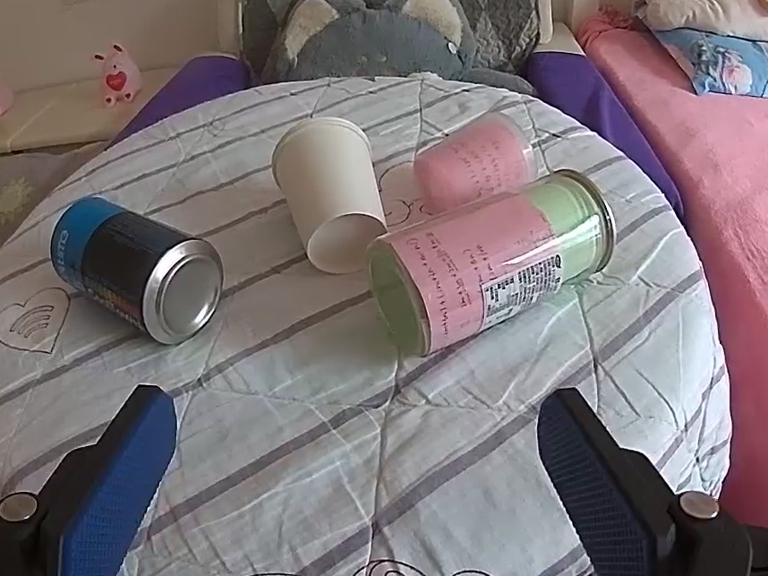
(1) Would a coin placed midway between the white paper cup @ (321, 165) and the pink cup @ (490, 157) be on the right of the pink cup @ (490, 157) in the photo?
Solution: no
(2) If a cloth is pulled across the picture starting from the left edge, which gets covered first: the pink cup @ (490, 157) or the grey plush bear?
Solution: the grey plush bear
